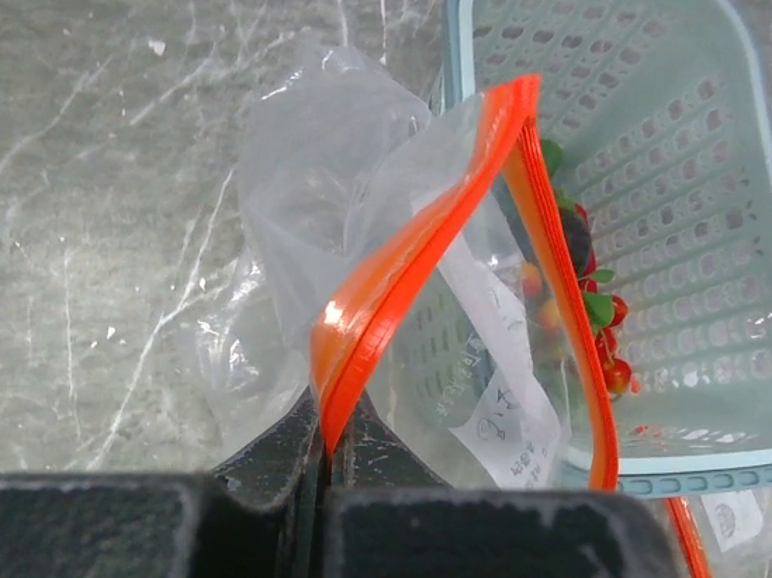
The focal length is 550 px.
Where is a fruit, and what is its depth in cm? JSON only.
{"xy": [619, 373], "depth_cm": 38.5}
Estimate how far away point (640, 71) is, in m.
0.373
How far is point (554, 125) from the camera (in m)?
0.437
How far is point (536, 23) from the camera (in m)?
0.341
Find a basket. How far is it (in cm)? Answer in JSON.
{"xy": [647, 62], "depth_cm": 36.6}
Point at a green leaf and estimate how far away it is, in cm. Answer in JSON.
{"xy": [599, 305], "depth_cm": 36.3}
